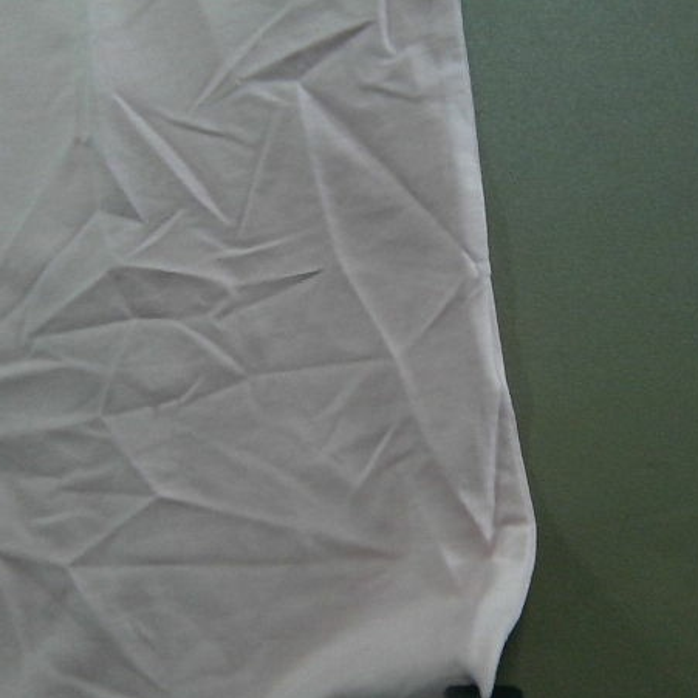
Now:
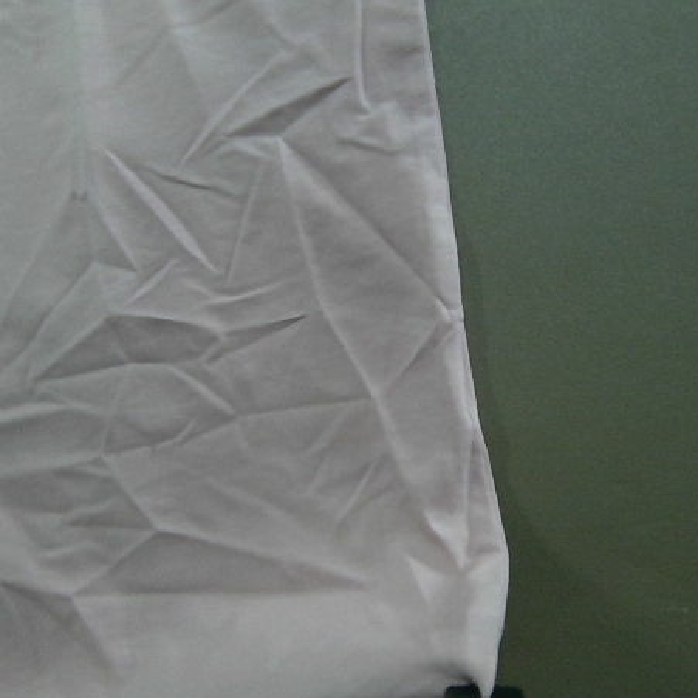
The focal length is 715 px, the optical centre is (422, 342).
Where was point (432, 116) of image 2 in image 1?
[460, 62]
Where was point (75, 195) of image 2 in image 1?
[78, 141]
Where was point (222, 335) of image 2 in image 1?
[232, 289]
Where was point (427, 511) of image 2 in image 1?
[451, 478]
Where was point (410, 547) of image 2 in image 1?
[432, 516]
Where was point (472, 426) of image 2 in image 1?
[500, 388]
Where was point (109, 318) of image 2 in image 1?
[112, 270]
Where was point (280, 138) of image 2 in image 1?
[299, 83]
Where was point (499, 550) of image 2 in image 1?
[526, 520]
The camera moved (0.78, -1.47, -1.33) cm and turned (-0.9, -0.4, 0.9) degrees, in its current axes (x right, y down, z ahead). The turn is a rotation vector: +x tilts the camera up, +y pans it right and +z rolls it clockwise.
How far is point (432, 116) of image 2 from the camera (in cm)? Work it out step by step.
Match in image 1: (460, 62)
Lens distortion: small
With the camera's turn undone = (460, 62) rotated by (0.9, 0.4, -0.9) degrees = (461, 48)
Parallax in y = 48 − 116 = -68 px
Pixels from centre = 48 − 342 = -294 px
Depth = (focal length × move down − pixels from centre × move ahead) ÷ parallax = (715 × (-1.47) − (-294) × (-1.33)) ÷ (-68) = (-1051.05 − 391.02) ÷ (-68) = -1442.07 ÷ (-68) = 21.2 cm
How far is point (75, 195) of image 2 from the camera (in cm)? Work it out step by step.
Match in image 1: (78, 141)
Lens distortion: small
With the camera's turn undone = (78, 141) rotated by (0.9, 0.4, -0.9) degrees = (79, 135)
Parallax in y = 135 − 195 = -60 px
Pixels from centre = 135 − 342 = -207 px
Depth = (focal length × move down − pixels from centre × move ahead) ÷ parallax = (715 × (-1.47) − (-207) × (-1.33)) ÷ (-60) = (-1051.05 − 275.31) ÷ (-60) = -1326.36 ÷ (-60) = 22.1 cm
